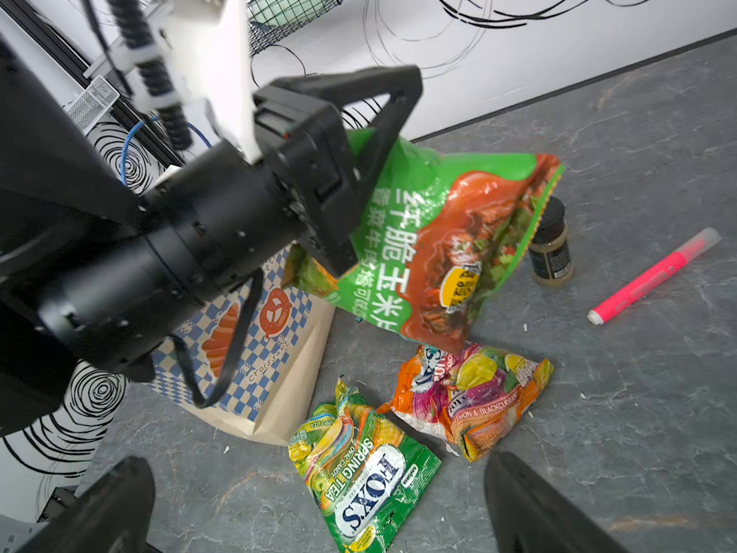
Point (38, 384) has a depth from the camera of 12.8 centimeters.
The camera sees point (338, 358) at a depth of 51.5 centimeters.
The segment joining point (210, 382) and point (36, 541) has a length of 30.7 centimeters.
